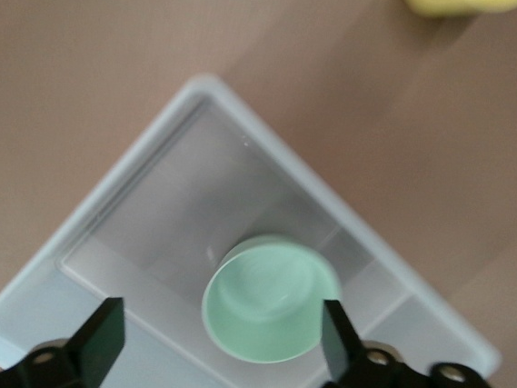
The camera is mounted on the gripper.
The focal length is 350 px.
**Question:** Please tell me the depth of the pale mint-green bowl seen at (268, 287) as seen from the camera.
**Answer:** roughly 35.2 centimeters

**Question:** Is the pointing axis of your fingers within 3 centimeters of the pale mint-green bowl? Write 1 for yes and 0 for no.
**Answer:** 0

